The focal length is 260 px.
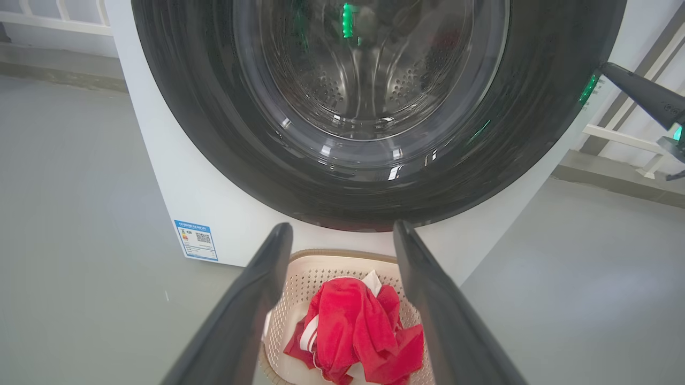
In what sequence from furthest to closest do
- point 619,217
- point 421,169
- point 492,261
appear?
point 619,217
point 492,261
point 421,169

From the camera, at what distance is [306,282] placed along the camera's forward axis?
532mm

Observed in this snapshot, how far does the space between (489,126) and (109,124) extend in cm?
129.9

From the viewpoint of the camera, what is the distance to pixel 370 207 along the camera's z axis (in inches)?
15.53

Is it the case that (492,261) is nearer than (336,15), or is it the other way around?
(336,15)

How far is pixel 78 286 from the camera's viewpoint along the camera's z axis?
51.7cm

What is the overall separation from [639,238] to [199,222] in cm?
158.0

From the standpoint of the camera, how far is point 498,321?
0.628 metres

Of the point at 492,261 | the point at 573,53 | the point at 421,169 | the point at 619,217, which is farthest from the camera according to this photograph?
the point at 619,217

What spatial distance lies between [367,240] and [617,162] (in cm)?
174.8

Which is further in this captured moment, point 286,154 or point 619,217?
point 619,217

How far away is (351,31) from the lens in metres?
0.322

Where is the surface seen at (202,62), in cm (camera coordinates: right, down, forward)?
(-16.9, -17.1, 30.1)

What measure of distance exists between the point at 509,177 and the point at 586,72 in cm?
13.6

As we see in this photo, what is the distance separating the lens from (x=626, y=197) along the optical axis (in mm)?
1272

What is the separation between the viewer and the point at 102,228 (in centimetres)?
63.4

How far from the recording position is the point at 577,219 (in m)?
1.044

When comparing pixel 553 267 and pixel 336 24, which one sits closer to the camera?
pixel 336 24

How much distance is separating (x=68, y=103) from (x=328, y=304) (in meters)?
1.461

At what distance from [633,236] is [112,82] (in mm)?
2318

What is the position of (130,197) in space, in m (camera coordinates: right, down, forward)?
(-0.613, -0.027, 0.721)

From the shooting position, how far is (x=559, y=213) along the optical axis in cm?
105.9

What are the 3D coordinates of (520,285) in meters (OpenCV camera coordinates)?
(0.495, 0.223, 0.726)
